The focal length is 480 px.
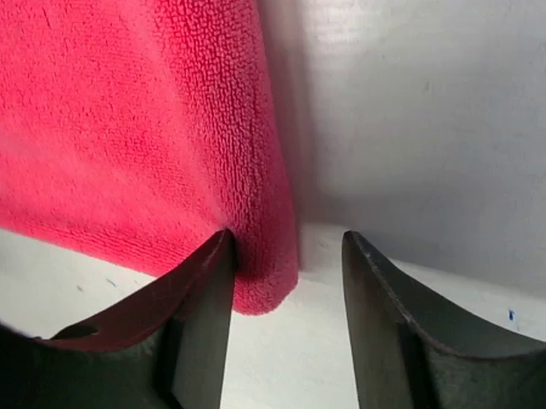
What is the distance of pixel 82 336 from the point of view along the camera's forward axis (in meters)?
0.07

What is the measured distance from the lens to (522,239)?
0.13 m

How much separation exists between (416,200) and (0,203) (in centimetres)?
18.8

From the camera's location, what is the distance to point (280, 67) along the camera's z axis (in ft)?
0.41

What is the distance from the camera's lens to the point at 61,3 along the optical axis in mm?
140

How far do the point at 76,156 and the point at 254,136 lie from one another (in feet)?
0.27

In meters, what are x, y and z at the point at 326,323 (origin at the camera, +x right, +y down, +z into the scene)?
(0.021, 0.045, 0.184)

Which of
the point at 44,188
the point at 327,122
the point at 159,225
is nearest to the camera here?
the point at 327,122

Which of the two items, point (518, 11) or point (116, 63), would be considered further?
point (116, 63)

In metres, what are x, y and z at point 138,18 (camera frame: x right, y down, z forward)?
(-0.036, -0.050, 0.127)

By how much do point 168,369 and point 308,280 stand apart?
10.4cm

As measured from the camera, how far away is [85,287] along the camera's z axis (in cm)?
25.6

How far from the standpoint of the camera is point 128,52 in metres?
0.14

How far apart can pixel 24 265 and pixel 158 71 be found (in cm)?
19.0

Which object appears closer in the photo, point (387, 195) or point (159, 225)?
point (387, 195)

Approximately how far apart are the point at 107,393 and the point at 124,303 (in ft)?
0.13

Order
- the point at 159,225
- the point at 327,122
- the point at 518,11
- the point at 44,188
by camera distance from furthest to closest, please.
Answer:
the point at 44,188 → the point at 159,225 → the point at 327,122 → the point at 518,11

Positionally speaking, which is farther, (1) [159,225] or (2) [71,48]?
(1) [159,225]

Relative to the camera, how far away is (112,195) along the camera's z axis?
7.10 inches

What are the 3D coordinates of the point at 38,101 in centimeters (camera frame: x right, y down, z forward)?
(-8.3, -3.6, 17.0)

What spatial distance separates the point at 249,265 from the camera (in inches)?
6.01

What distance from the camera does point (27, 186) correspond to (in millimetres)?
205
